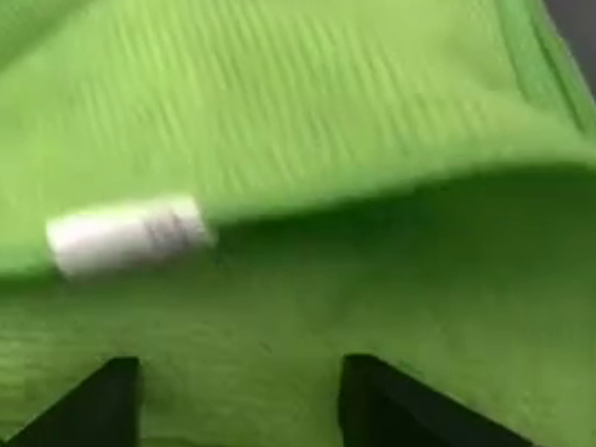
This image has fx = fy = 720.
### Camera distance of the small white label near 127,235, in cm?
9cm

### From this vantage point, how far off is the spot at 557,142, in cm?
10cm

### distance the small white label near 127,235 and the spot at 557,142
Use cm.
6cm

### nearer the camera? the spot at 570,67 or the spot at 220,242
The spot at 220,242

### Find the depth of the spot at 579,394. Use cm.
11cm

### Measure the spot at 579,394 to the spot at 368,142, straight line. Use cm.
5cm

